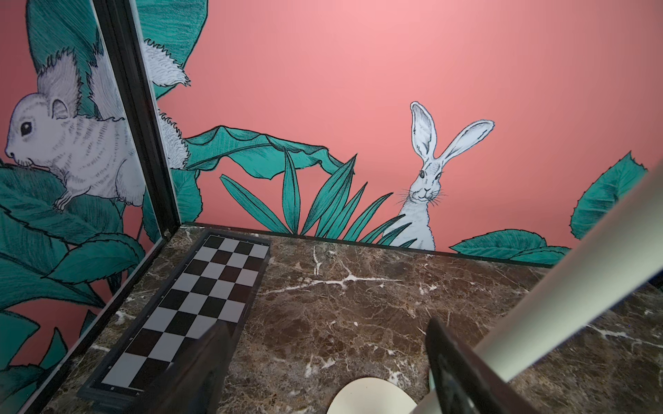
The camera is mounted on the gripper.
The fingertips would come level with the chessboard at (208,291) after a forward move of 183 millimeters.
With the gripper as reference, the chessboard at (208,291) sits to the left.
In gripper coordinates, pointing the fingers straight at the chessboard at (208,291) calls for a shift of 170 millimeters to the left and 173 millimeters down.
